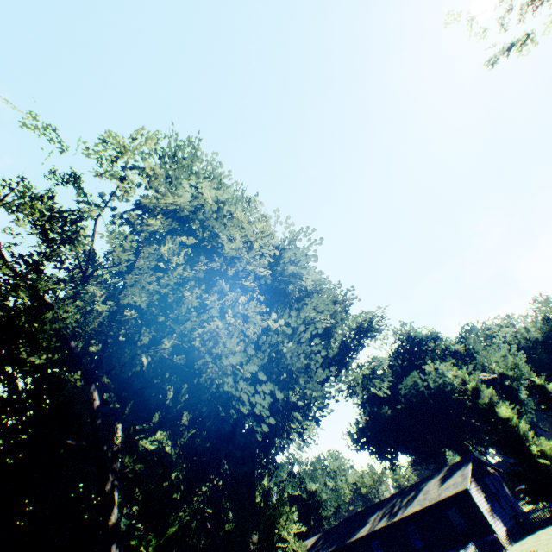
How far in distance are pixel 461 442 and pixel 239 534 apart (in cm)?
3841

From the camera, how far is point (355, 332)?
36500mm

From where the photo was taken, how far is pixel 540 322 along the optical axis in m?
78.4

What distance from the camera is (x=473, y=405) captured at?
3431cm

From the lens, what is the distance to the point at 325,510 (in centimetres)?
5728

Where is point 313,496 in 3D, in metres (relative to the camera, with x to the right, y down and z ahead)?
(7.99, 46.96, 58.81)

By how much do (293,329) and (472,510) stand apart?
76.0 feet

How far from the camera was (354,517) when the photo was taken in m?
36.7

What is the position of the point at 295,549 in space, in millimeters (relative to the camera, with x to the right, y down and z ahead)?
(1124, 15859, 15984)

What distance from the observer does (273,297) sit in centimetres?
2784

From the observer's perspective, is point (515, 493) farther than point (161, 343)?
Yes

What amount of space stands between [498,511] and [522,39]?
38.5 metres

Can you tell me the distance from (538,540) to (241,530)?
23.7m

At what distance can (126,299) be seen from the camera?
8820 mm

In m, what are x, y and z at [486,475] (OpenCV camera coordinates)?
(23.14, 22.00, 30.41)

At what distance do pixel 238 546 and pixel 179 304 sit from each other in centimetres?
2006

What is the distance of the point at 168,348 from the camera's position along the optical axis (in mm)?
12164

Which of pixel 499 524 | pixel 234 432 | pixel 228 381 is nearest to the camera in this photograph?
pixel 228 381

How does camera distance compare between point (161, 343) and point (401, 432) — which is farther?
point (401, 432)

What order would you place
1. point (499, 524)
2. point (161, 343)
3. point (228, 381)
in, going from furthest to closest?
point (499, 524), point (228, 381), point (161, 343)

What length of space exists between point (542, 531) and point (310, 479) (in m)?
47.9

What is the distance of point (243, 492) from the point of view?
21344 millimetres

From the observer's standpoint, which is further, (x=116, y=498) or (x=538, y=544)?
(x=538, y=544)
